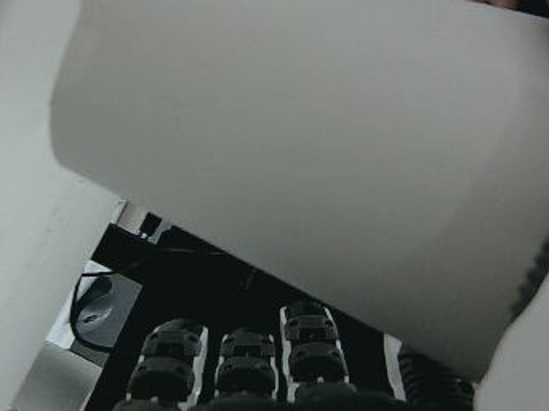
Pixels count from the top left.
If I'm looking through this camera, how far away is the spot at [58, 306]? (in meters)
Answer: approx. 0.472 m
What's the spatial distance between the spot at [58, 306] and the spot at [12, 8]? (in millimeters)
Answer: approx. 299 mm
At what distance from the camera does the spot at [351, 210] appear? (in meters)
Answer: approx. 0.123 m
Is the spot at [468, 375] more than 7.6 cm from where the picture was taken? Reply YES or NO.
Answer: YES
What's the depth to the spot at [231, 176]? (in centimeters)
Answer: approx. 13.3 cm
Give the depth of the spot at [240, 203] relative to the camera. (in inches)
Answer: approx. 5.3 in
